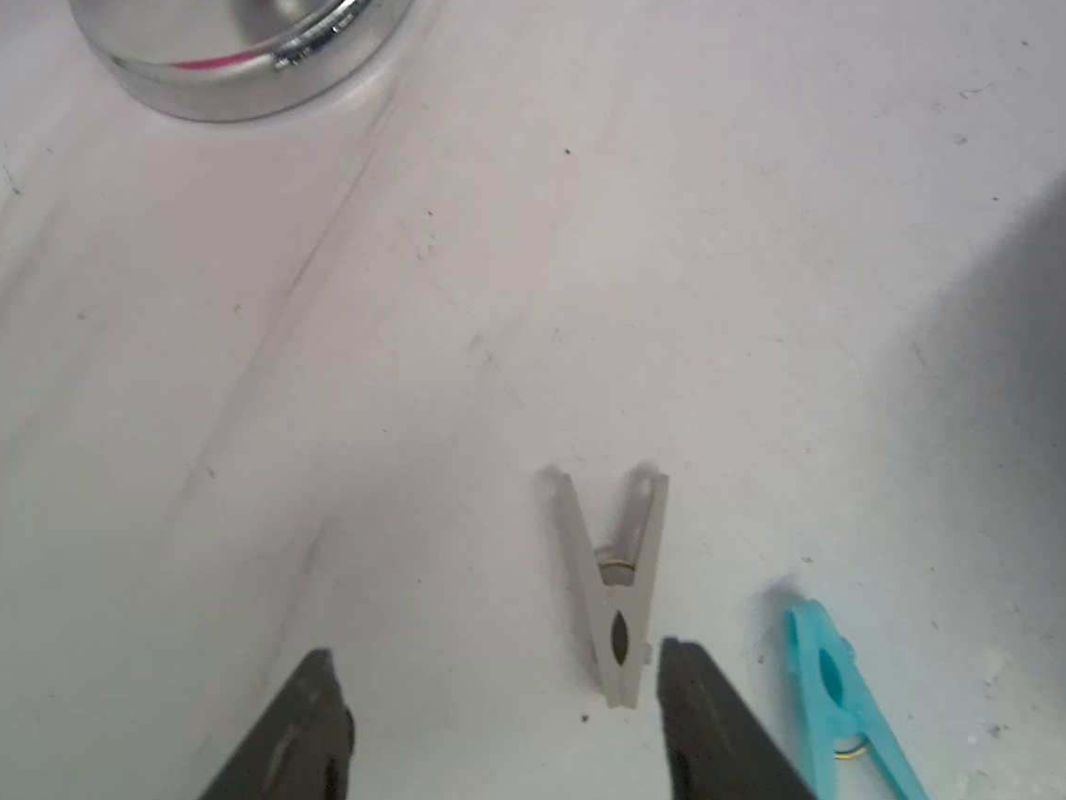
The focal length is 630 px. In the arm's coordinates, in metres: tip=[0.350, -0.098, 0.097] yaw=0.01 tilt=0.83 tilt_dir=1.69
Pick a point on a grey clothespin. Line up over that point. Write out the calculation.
Grey clothespin: at (615, 586)
Spot straight below the gripper: (518, 619)
Offset right in the picture ≈ 0.026 m
Offset up in the picture ≈ 0.008 m
Picture right, in the arm's axes = (cos(yaw), sin(yaw)) = (cos(0.01), sin(0.01)) = (1.000, 0.010)
Picture up, in the arm's axes = (-sin(yaw), cos(yaw)) = (-0.010, 1.000)
Move = offset right × picture right + offset up × picture up = 0.026 × (1.000, 0.010) + 0.008 × (-0.010, 1.000) = (0.026, 0.008) m
New position = tip + move = (0.350, -0.098) + (0.026, 0.008) = (0.376, -0.090) m
Distance to move = √(0.026² + 0.008²) = 0.027 m
Lined up to begin with (within 0.02 m)? 0.027 ≥ 0.02, so no
